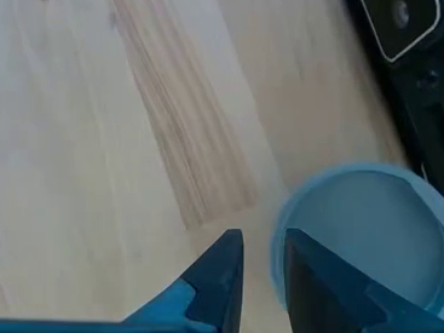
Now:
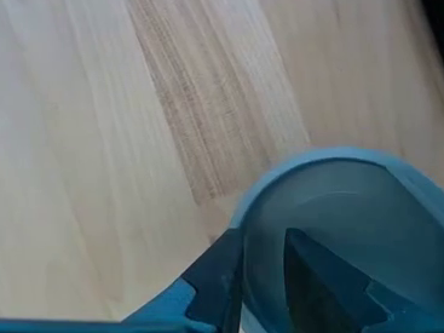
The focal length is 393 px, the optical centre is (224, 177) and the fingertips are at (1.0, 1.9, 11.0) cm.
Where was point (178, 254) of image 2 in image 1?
[170, 272]
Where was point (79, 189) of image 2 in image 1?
[85, 217]
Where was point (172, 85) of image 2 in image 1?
[166, 128]
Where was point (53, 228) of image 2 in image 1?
[62, 250]
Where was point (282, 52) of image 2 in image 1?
[257, 102]
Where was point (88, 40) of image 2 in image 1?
[97, 91]
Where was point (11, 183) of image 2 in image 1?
[27, 212]
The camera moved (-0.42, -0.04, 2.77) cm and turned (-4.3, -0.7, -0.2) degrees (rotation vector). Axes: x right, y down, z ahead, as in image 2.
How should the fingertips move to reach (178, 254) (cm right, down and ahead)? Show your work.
Same point in image 1: (170, 272)
Lens distortion: small
Corrected for the turn = (170, 272) rotated by (4.3, 0.7, 0.2) degrees = (175, 241)
Parallax in y = 241 - 254 = -13 px
Pixels from centre = 241 - 177 = 64 px
Depth = (focal length * move down - pixels from centre * move ahead) / parallax = (393 * (-0.04) - 64 * 2.77) / (-13) = (-15.72 - 177.28) / (-13) = -193 / (-13) = 14.8 cm
Right of the camera = (x - centre x) * depth / focal length = (178 - 224) * 14.8 / 393 = -1.7 cm
Down from the camera = (y - centre y) * depth / focal length = (254 - 177) * 14.8 / 393 = 2.9 cm
Offset = (right, down, depth) - fingertips = (-1.7, 2.9, 14.8) - (1.0, 1.9, 11.0) = (-2.7, 1.0, 3.8) cm
Would closing now pinch that exact spot? no
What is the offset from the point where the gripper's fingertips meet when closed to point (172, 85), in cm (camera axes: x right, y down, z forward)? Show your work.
Same point in image 1: (166, 128)
Lens distortion: small
Corrected for the turn = (166, 128) rotated by (4.3, 0.7, 0.2) degrees = (170, 98)
Parallax in y = 98 - 85 = 13 px
Pixels from centre = 98 - 177 = -79 px
Depth = (focal length * move down - pixels from centre * move ahead) / parallax = (393 * (-0.04) - (-79) * 2.77) / 13 = (-15.72 - (-218.83)) / 13 = 203.11 / 13 = 15.6 cm
Right of the camera = (x - centre x) * depth / focal length = (172 - 224) * 15.6 / 393 = -2.1 cm
Down from the camera = (y - centre y) * depth / focal length = (85 - 177) * 15.6 / 393 = -3.7 cm
Offset = (right, down, depth) - fingertips = (-2.1, -3.7, 15.6) - (1.0, 1.9, 11.0) = (-3.1, -5.6, 4.6) cm
Would closing now pinch that exact spot? no
